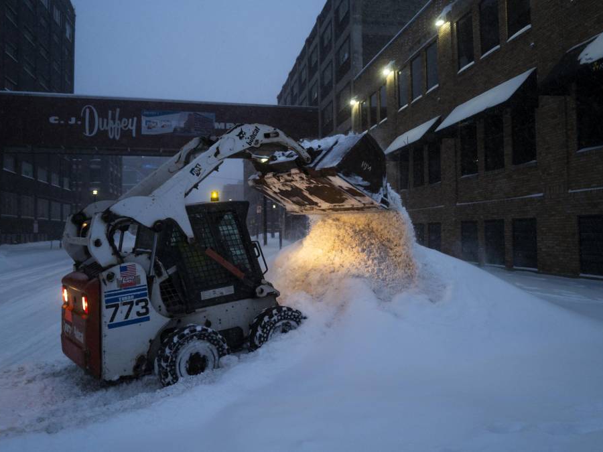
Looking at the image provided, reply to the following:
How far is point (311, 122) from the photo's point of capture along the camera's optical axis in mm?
31416

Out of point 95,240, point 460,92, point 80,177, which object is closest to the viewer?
point 95,240

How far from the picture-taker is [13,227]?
34422mm

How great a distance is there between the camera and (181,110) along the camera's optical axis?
90.2 ft

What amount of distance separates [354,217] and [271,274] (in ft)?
6.23

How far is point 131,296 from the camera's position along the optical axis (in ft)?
13.2

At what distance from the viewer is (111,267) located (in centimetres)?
393

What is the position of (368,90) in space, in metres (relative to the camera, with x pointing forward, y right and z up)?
(25.52, 3.94, 8.02)

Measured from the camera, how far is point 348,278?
18.8 feet

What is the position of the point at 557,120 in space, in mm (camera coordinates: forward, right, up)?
(11507, 6752, 2781)

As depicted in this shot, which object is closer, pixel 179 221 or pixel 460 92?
pixel 179 221

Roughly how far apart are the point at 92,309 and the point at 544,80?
38.2ft

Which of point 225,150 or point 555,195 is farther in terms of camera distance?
point 555,195

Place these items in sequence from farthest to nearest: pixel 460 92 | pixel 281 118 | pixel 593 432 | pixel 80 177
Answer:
1. pixel 80 177
2. pixel 281 118
3. pixel 460 92
4. pixel 593 432

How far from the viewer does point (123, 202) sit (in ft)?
12.9

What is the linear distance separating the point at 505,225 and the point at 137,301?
41.1 ft

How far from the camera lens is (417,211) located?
778 inches

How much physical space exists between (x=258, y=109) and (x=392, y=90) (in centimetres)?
995

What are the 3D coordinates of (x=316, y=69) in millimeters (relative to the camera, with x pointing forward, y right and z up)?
(39231, 1365, 14256)

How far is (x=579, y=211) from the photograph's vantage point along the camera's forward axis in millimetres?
10886

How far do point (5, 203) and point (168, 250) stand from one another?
3616 cm

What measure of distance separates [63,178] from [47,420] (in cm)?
4986
